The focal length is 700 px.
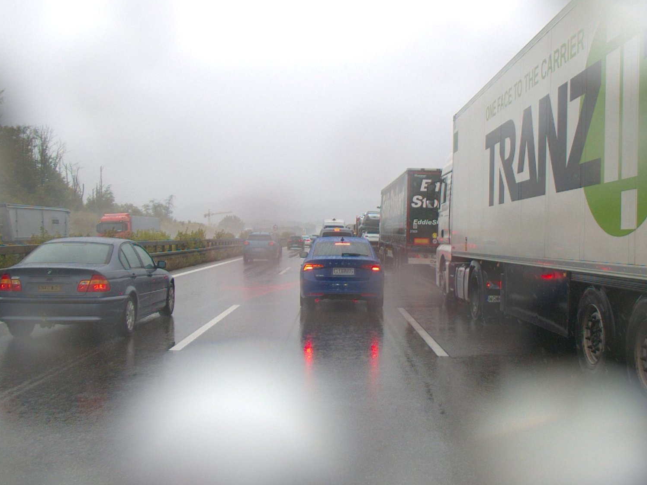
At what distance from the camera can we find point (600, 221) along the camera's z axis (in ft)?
22.5

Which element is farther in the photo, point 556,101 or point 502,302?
point 502,302

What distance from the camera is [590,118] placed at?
6736mm

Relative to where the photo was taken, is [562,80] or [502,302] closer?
[562,80]

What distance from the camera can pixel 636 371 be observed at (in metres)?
5.39

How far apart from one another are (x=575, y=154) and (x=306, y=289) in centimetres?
718

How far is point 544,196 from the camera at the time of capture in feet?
28.4

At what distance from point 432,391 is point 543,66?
18820 mm

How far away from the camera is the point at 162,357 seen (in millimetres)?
8774

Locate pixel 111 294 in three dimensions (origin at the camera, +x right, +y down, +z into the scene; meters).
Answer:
(-2.85, 0.66, 9.51)

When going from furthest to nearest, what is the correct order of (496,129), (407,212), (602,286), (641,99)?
(407,212)
(496,129)
(602,286)
(641,99)

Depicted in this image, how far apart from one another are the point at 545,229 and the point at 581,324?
96.1 inches

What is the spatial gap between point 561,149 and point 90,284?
6220 millimetres

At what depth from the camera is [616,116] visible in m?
6.45

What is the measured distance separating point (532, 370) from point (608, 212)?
7.11ft

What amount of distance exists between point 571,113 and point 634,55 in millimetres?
1590

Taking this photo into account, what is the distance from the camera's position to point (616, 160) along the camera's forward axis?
6464 millimetres

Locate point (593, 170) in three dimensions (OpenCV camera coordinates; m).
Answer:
(2.73, -0.69, 6.96)

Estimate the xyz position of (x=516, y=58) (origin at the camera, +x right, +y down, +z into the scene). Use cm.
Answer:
(281, -254, 1002)

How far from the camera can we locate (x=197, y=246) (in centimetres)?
3621

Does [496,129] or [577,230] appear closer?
[577,230]

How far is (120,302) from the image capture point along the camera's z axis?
31.2ft

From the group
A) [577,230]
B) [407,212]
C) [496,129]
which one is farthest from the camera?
[407,212]
